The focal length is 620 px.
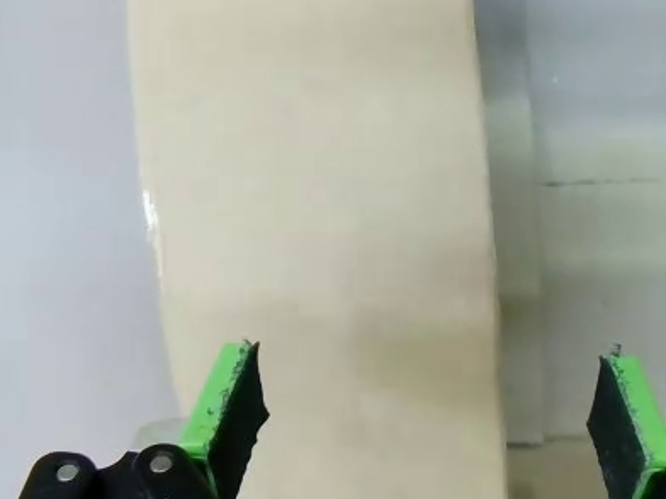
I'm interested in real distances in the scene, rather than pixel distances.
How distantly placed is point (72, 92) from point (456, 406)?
0.293m

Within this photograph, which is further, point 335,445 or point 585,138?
point 585,138

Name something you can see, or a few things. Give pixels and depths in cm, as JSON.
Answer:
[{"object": "box", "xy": [517, 172], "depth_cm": 24.9}]

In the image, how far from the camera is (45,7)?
331 millimetres

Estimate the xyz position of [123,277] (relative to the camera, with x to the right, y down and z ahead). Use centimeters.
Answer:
(-12.2, 1.7, 34.7)

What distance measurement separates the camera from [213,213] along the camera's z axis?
18.4cm

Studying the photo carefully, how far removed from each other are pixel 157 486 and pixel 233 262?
0.294 ft

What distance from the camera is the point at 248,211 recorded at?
17.5 cm

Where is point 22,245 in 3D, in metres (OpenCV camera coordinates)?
(-0.205, 0.000, 0.373)

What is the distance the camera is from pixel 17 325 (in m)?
0.392

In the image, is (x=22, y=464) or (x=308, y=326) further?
(x=22, y=464)

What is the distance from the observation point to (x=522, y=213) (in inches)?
9.94

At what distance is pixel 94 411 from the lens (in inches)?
15.00

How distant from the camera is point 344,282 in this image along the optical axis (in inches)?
6.28

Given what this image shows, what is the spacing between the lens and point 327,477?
180mm

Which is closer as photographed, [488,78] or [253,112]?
[253,112]

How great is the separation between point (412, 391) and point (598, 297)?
14.0 cm
